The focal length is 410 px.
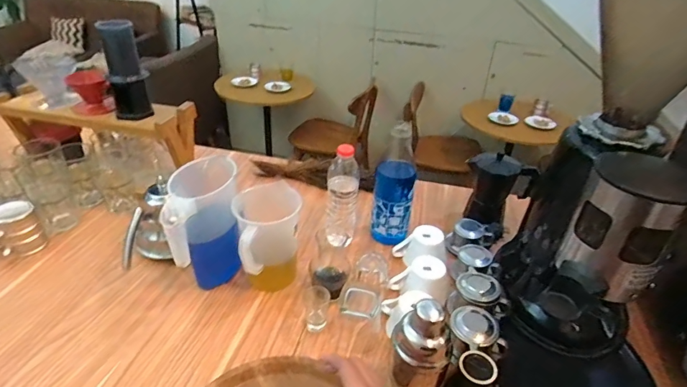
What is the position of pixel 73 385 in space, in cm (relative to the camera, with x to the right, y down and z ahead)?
(-39.2, 27.9, 59.7)

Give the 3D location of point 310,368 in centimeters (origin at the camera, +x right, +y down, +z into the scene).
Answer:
(-4.9, 26.3, 61.8)

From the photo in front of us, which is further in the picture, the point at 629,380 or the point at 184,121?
the point at 184,121

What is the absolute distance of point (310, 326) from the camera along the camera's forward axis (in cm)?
68.7

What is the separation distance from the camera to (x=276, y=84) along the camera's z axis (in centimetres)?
244.0

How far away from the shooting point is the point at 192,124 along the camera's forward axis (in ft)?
3.13

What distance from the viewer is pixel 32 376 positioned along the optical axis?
0.60 m

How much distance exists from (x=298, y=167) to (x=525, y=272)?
60.5 cm

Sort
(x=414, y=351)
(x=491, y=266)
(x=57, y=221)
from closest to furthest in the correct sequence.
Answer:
(x=414, y=351) → (x=491, y=266) → (x=57, y=221)

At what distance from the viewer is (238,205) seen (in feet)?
2.41

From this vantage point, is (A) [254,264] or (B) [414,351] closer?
(B) [414,351]

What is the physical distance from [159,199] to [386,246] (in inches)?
18.24

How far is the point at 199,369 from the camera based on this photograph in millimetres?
619

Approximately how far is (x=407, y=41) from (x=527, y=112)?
805mm

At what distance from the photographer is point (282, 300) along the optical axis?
0.73 meters

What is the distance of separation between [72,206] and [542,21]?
216.5 cm

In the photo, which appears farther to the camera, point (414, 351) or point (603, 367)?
point (603, 367)

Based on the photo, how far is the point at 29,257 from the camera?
0.80 meters

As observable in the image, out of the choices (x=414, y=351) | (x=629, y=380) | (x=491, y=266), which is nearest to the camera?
(x=414, y=351)

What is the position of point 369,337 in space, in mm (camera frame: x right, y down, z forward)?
(42, 238, 682)

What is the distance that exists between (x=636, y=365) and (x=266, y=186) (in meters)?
0.65

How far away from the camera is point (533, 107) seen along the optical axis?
7.304 ft

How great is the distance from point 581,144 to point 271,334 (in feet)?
1.83
